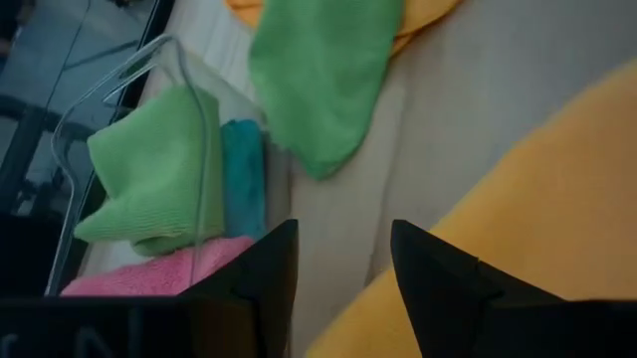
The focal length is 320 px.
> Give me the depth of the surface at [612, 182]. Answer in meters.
About 0.124 m
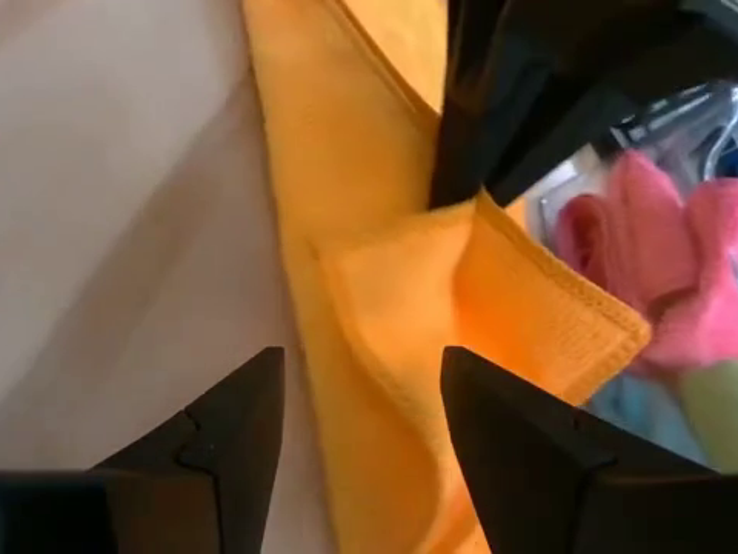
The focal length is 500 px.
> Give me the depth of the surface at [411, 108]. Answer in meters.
About 0.149 m
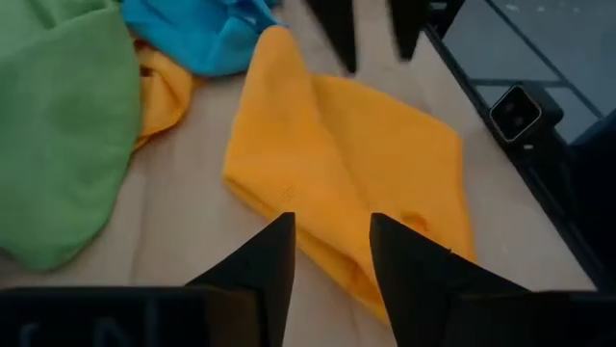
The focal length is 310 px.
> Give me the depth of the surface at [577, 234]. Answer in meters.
About 0.259 m
